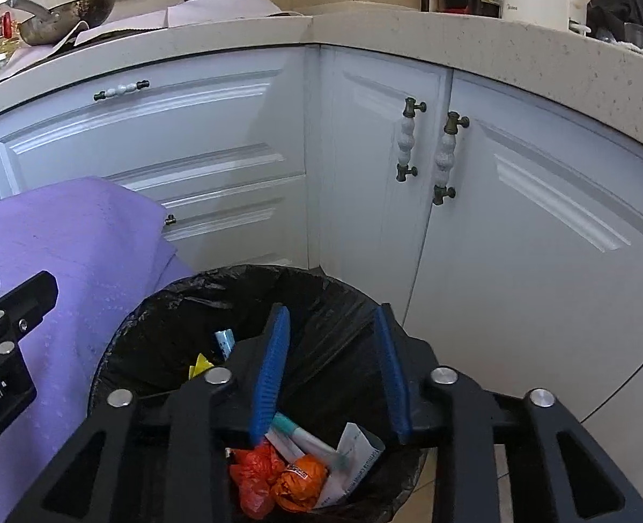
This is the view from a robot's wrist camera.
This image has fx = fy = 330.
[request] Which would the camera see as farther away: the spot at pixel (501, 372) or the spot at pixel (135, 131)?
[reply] spot at pixel (135, 131)
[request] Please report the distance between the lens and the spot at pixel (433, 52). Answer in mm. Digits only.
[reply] 301
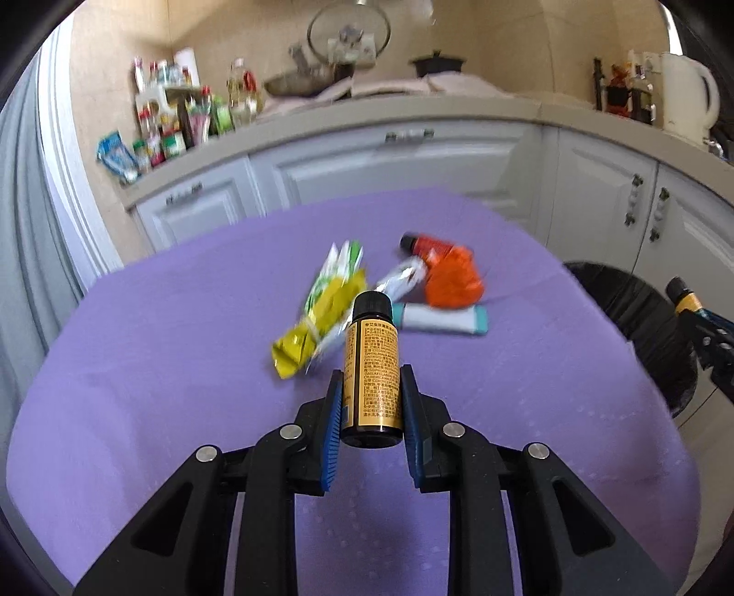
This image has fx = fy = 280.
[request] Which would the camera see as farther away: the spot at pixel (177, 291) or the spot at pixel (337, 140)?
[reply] spot at pixel (337, 140)
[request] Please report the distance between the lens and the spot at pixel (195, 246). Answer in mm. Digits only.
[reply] 391
